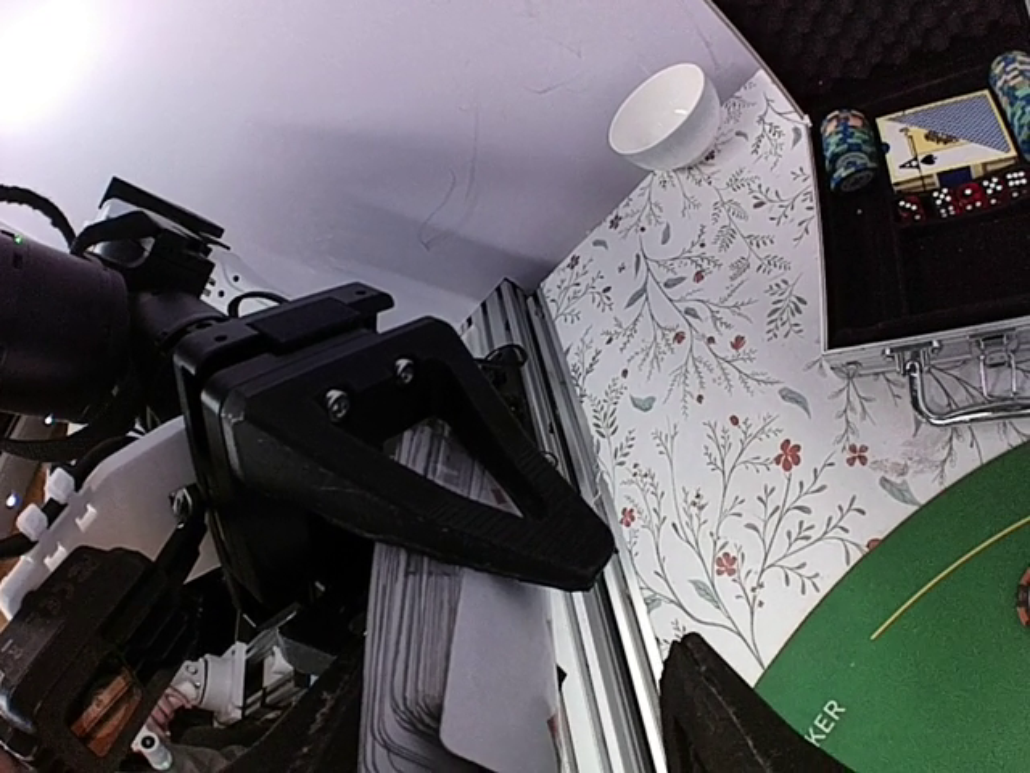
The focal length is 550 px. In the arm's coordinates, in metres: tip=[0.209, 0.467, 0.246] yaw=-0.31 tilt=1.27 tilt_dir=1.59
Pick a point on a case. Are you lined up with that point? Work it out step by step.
Case: pixel (921, 297)
Spot straight below the gripper: (524, 664)
Gap right in the image ≈ 0.115 m
Gap up in the image ≈ 0.182 m
Image right, in the arm's axes = (cos(yaw), sin(yaw)) = (cos(-0.31), sin(-0.31)) = (0.952, -0.305)
Image up, in the arm's axes = (-sin(yaw), cos(yaw)) = (0.305, 0.952)
Move = gap right * image right + gap up * image up = 0.115 * (0.952, -0.305) + 0.182 * (0.305, 0.952) = (0.165, 0.138) m
Goal = tip + move = (0.209, 0.467) + (0.165, 0.138) = (0.374, 0.605) m
Distance to move = sqrt(0.165^2 + 0.138^2) = 0.215 m
Lined up (within 0.02 m)? 0.215 >= 0.02, so no
